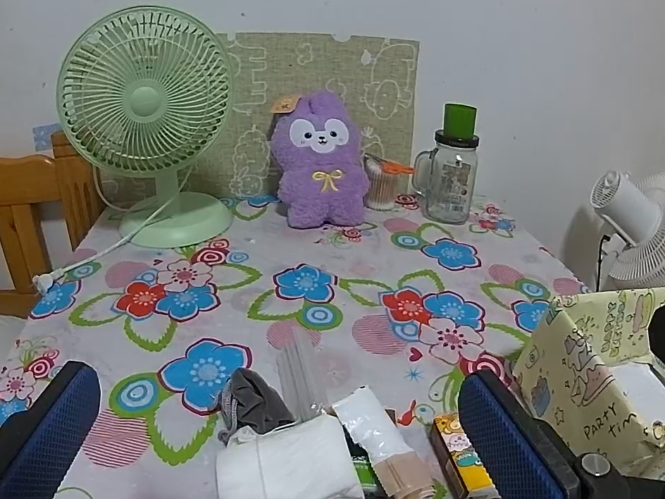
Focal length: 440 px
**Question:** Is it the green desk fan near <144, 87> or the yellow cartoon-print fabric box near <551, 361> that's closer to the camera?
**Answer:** When the green desk fan near <144, 87> and the yellow cartoon-print fabric box near <551, 361> are compared by distance to the camera, the closer is the yellow cartoon-print fabric box.

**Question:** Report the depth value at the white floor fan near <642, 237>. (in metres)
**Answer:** In this image, the depth of the white floor fan near <642, 237> is roughly 0.653 metres.

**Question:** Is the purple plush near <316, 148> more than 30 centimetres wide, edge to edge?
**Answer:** no

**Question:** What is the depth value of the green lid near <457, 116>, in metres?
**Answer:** Measured from the camera, the green lid near <457, 116> is 0.596 metres away.

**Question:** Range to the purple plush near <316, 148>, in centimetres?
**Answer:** The estimated depth of the purple plush near <316, 148> from the camera is 63.0 centimetres.

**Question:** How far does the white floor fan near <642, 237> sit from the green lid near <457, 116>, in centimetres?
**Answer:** Measured point to point, the green lid near <457, 116> and the white floor fan near <642, 237> are 51.0 centimetres apart.

